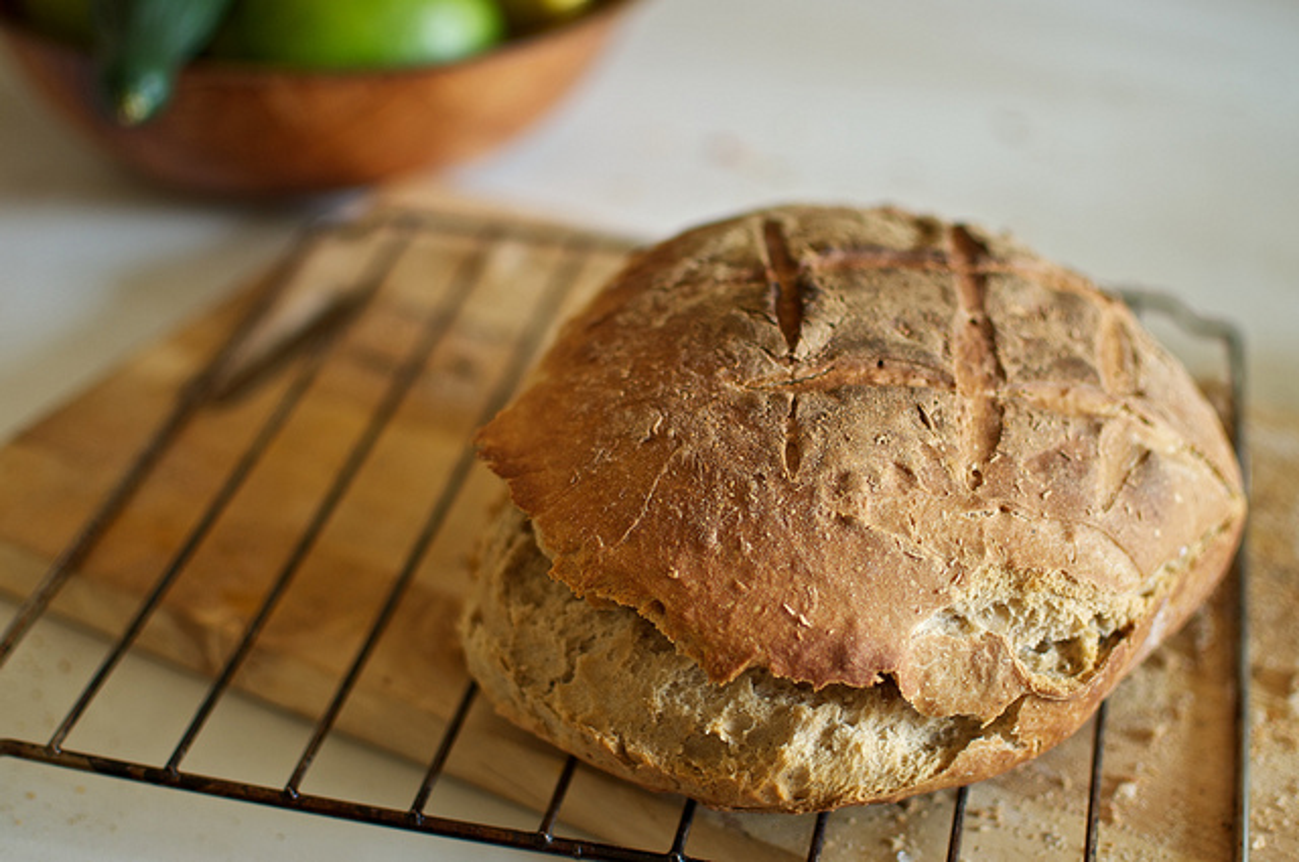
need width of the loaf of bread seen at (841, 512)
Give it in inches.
8.1 inches wide.

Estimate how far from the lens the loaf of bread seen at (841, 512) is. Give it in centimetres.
45.7 centimetres, roughly.

